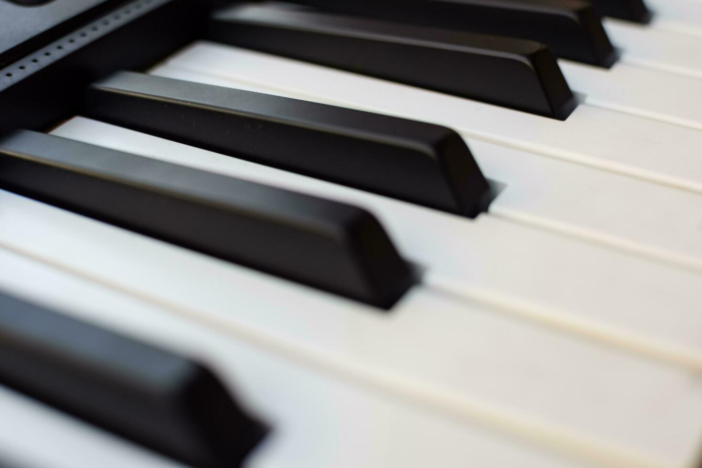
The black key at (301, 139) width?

approx. 12 millimeters

